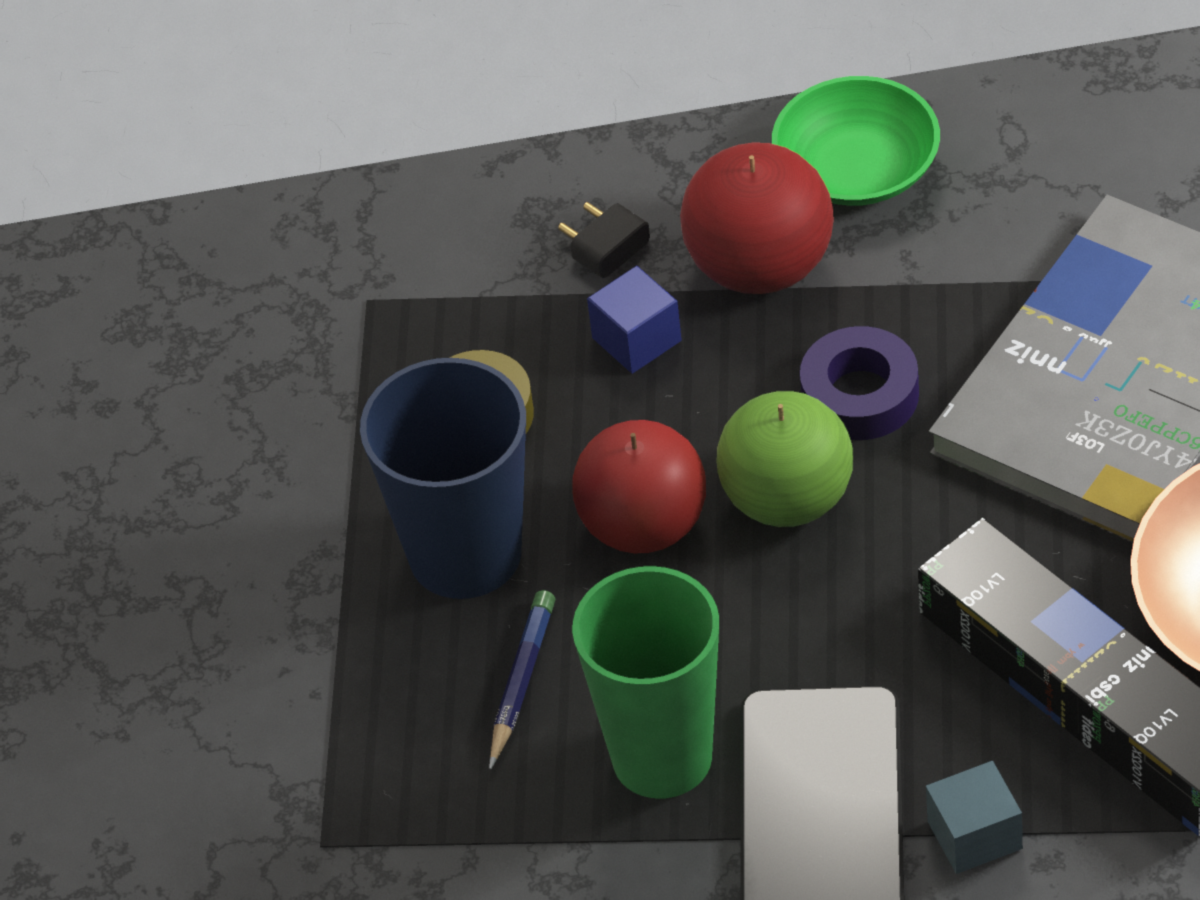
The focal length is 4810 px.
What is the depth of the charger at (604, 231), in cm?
253.5
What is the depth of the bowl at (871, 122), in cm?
258.1
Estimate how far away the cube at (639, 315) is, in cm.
259.9
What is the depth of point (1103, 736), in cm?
228.8
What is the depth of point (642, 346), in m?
2.471
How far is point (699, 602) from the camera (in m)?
2.260
